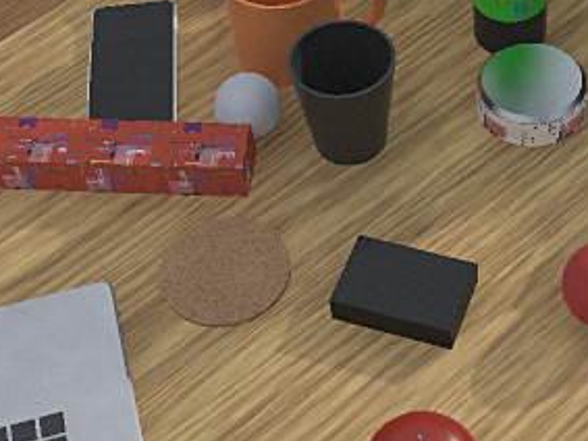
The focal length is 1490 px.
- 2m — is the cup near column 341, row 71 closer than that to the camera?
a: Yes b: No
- a
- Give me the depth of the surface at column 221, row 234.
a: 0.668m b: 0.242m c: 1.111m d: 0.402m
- c
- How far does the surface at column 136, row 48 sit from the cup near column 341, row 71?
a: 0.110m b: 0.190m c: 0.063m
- b
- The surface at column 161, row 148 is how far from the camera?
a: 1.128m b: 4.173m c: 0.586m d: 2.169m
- a
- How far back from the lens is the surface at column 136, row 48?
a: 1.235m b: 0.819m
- a
